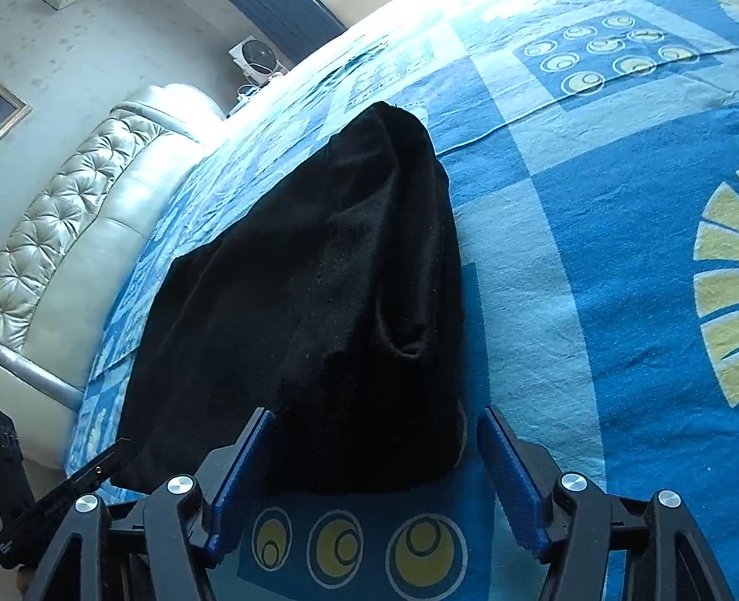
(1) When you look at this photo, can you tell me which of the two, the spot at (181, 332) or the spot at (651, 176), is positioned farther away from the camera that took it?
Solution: The spot at (181, 332)
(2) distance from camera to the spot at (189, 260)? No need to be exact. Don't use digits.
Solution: Twenty-nine centimetres
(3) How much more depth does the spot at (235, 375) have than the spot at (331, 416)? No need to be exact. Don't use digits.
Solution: Six centimetres
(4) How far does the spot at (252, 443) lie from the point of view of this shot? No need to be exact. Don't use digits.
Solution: Nine centimetres
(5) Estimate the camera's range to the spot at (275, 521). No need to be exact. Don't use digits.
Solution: Fifteen centimetres
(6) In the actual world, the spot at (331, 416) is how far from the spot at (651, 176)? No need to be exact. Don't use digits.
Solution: Sixteen centimetres
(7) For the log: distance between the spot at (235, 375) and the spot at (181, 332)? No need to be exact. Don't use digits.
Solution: Nine centimetres
